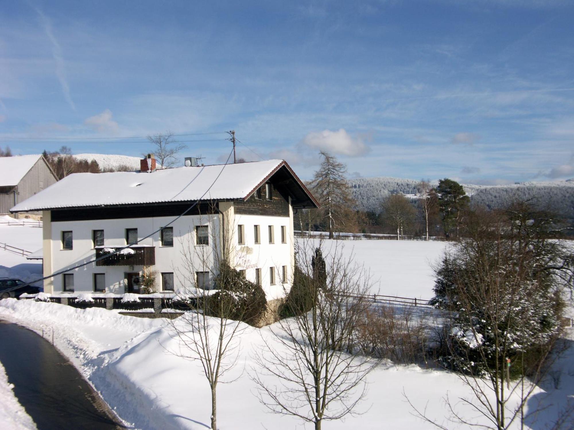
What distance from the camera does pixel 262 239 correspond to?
28781 mm

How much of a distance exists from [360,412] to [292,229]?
61.3 feet

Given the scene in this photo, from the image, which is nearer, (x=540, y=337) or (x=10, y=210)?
(x=540, y=337)

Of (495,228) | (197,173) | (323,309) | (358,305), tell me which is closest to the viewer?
(323,309)

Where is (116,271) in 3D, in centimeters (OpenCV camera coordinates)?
(-1014, 338, 2750)

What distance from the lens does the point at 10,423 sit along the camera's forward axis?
11344 millimetres

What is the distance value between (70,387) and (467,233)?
73.1 ft

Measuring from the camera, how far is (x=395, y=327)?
21250mm

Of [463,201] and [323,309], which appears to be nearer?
[323,309]

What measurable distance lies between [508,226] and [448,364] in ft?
31.1

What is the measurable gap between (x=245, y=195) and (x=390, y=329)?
32.8ft

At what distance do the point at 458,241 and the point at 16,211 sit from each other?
87.6 ft

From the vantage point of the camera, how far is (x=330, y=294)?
10352 mm

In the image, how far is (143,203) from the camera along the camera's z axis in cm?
2634

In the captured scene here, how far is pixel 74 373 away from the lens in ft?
52.7

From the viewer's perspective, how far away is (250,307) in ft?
78.4

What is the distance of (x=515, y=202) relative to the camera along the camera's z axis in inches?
1106

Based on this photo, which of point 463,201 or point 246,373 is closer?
point 246,373

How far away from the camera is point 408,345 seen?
67.6 ft

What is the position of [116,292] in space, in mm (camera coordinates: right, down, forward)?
(-10131, 4627, 27484)

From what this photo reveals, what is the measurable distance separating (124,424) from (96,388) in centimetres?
331

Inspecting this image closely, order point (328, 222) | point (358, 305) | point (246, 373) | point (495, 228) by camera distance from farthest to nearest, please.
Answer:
point (328, 222) > point (495, 228) > point (246, 373) > point (358, 305)

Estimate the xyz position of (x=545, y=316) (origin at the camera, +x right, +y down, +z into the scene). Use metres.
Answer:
(10.42, 4.11, 18.66)
